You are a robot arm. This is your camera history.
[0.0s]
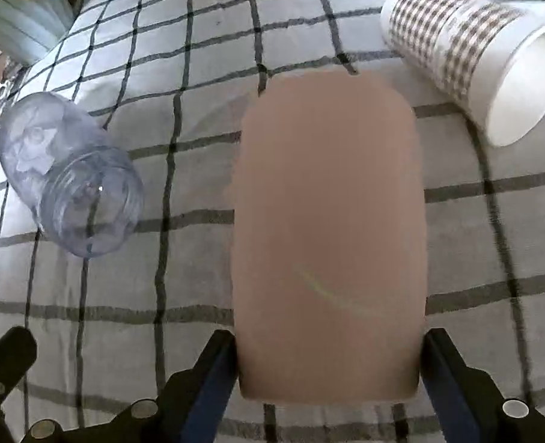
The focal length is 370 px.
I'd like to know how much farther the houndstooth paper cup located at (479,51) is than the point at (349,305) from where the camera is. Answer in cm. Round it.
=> 3 cm.
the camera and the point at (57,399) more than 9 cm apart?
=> Yes.
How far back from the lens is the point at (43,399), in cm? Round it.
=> 19 cm.
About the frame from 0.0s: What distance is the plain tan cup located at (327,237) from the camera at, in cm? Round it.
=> 10 cm.
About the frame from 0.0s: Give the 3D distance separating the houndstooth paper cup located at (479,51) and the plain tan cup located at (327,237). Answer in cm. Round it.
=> 11 cm.
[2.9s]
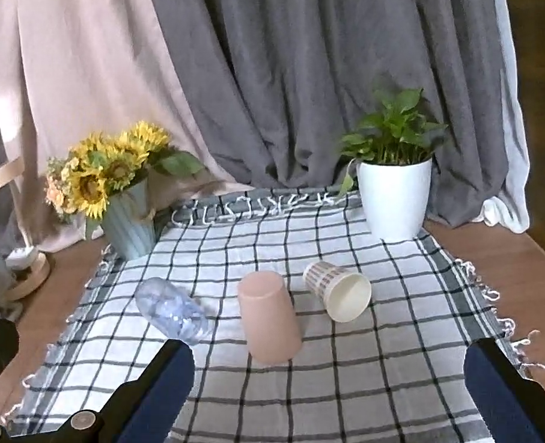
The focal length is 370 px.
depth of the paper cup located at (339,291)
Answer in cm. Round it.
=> 49 cm.
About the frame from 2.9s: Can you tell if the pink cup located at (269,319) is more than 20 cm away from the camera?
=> Yes.
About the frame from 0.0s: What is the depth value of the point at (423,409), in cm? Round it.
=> 13 cm.
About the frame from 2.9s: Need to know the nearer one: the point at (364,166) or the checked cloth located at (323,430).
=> The checked cloth located at (323,430).
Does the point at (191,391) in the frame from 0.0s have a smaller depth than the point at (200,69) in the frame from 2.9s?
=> Yes.
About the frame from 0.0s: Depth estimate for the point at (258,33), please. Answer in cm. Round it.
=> 25 cm.
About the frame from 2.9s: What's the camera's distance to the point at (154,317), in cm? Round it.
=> 52 cm.
